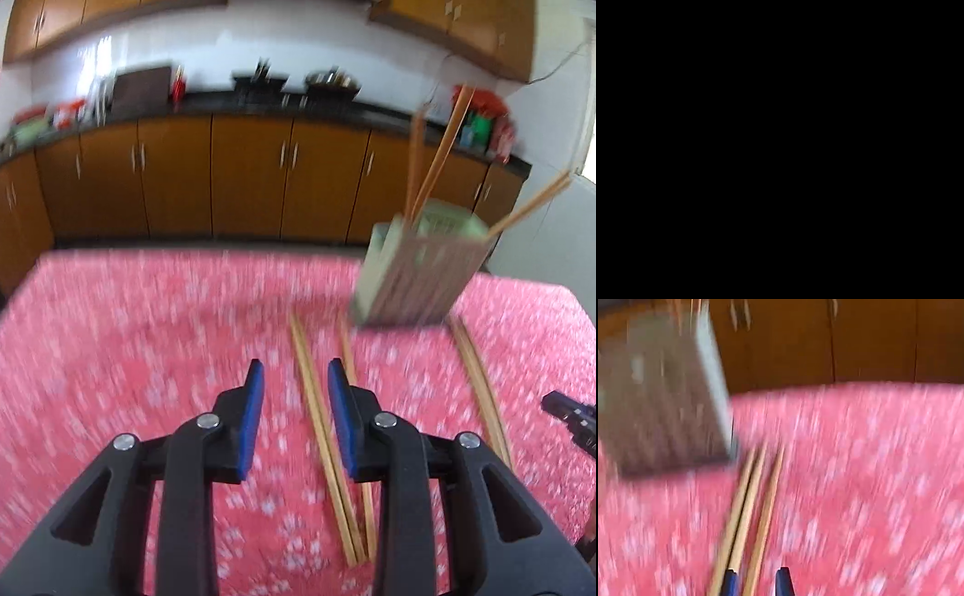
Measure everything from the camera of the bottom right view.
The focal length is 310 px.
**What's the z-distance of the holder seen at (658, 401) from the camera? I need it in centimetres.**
Approx. 24.2 cm.

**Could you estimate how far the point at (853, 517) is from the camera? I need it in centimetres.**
Approx. 22.7 cm.

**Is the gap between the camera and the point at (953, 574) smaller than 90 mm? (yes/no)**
No.

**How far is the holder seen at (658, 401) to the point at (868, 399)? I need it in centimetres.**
Approx. 24.3 cm.

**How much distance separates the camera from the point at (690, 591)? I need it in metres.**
Approx. 0.189 m.

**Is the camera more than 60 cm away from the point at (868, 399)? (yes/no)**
No.

